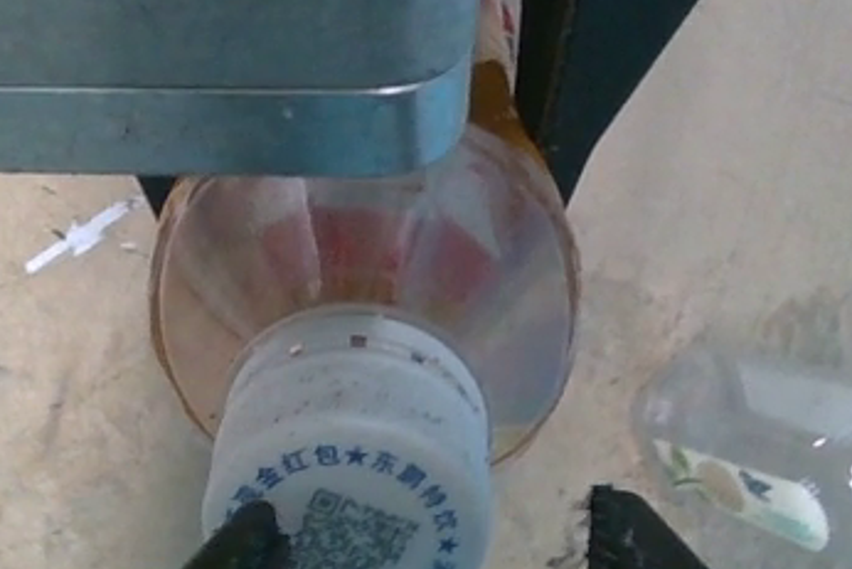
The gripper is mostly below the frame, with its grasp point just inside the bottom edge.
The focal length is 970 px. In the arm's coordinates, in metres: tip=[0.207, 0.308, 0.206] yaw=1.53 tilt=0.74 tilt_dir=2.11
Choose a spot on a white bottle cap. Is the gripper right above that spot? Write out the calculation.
White bottle cap: at (348, 506)
Where the gripper would land: (433, 540)
Error right in the image ~ -0.007 m
Error up in the image ~ 0.004 m
Image right, in the arm's axes = (cos(yaw), sin(yaw)) = (cos(1.53), sin(1.53)) = (0.041, 0.999)
Image up, in the arm's axes = (-sin(yaw), cos(yaw)) = (-0.999, 0.041)
Move = error right * image right + error up * image up = -0.007 * (0.041, 0.999) + 0.004 * (-0.999, 0.041) = (-0.004, -0.007) m
Goal = tip + move = (0.207, 0.308) + (-0.004, -0.007) = (0.203, 0.301) m
Distance to move = sqrt((-0.004)**2 + (-0.007)**2) = 0.008 m
Lined up (within 0.02 m)? 0.008 < 0.02, so yes
